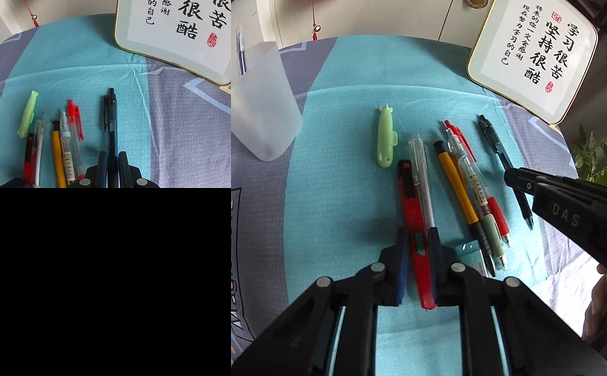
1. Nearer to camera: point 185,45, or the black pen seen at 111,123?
the black pen seen at 111,123
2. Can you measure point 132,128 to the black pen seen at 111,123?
2.7 centimeters
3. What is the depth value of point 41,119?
15.9 centimeters
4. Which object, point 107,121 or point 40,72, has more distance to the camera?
point 40,72
